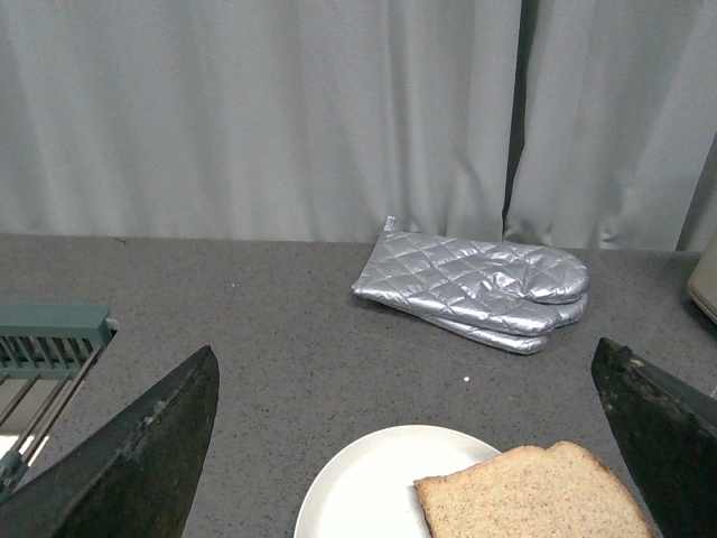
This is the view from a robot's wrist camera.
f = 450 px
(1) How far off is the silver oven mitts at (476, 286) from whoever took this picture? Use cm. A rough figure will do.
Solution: approx. 52 cm
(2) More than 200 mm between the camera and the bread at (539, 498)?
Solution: yes
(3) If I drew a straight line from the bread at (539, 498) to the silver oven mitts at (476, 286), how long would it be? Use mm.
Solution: approx. 249 mm
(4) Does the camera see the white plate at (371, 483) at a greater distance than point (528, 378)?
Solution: no
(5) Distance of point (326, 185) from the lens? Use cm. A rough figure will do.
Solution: approx. 61 cm
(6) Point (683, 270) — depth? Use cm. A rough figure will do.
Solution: approx. 62 cm
